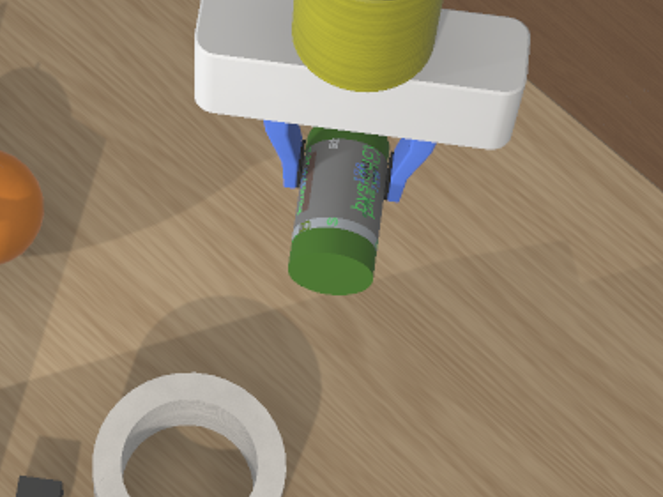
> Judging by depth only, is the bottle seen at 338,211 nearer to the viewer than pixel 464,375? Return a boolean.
True
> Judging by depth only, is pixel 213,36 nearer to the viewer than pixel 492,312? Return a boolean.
True
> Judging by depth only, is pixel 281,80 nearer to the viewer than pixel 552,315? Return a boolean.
True
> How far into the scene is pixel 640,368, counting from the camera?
46.7 inches
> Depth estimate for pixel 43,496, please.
43.2 inches
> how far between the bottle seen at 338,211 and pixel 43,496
9.7 inches
